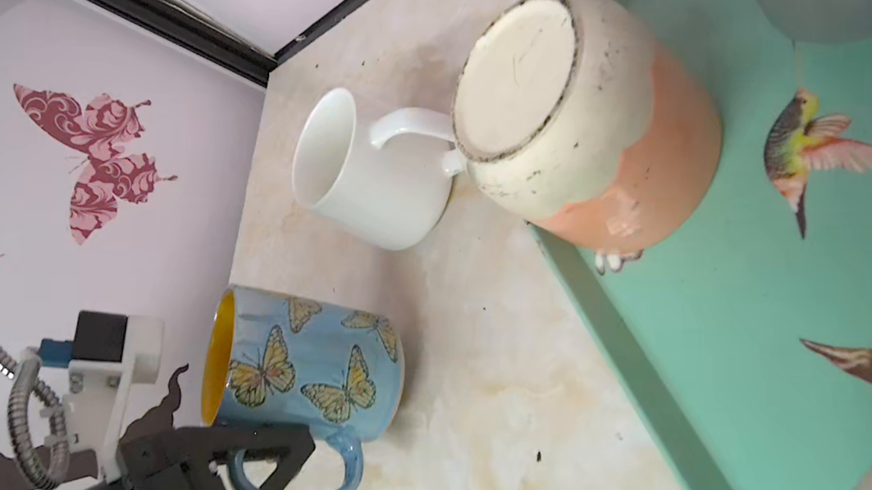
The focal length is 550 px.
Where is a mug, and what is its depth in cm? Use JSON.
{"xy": [372, 170], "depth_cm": 35.1}
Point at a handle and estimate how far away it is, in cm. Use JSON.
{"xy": [404, 122], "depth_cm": 33.3}
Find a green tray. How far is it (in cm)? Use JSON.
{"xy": [771, 429], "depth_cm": 21.3}
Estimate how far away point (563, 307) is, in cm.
30.3
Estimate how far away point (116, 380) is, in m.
0.29
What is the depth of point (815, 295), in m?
0.21
